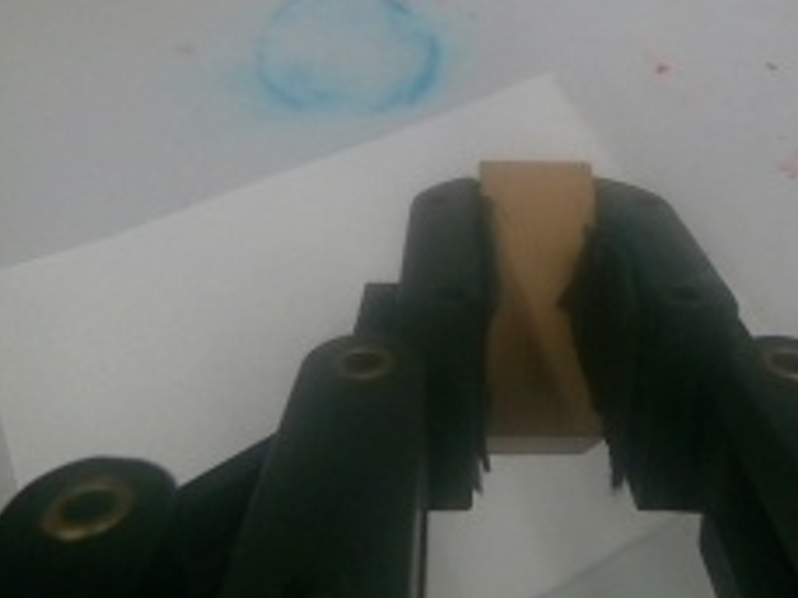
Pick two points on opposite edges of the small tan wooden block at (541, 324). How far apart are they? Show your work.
Physical size ≈ 3.6 cm
Edge pixels: (536, 161), (545, 451)
Size in the image = √((545 - 536)² + (451 - 161)²) = 290 px
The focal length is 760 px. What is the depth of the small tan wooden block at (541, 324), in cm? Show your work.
Depth = focal length · physical size / size in the image = 760 · 3.6 / 290 = 9.4 cm
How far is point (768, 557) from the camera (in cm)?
6.0
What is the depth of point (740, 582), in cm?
6.7
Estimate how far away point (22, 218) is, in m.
0.17
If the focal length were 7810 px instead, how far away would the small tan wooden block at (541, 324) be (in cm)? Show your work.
Depth = focal length · physical size / size in the image = 7810 · 3.6 / 290 = 97.0 cm
